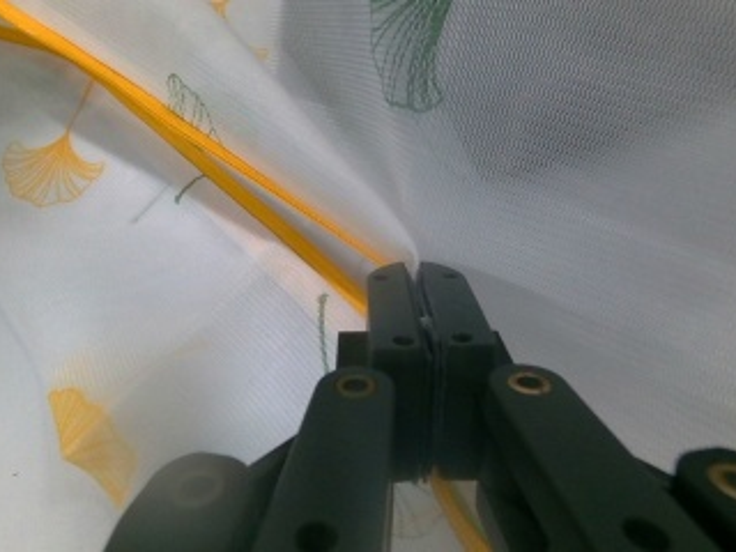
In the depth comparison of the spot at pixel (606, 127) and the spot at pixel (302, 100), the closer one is the spot at pixel (606, 127).
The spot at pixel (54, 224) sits 191 millimetres from the camera.
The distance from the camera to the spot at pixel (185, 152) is 176 millimetres.
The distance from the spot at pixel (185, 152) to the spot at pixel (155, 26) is 53 millimetres.
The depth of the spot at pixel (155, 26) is 185 millimetres.
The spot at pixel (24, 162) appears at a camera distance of 209 millimetres.
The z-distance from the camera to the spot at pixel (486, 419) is 72 millimetres.
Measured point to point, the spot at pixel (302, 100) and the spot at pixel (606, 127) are 95 millimetres apart.
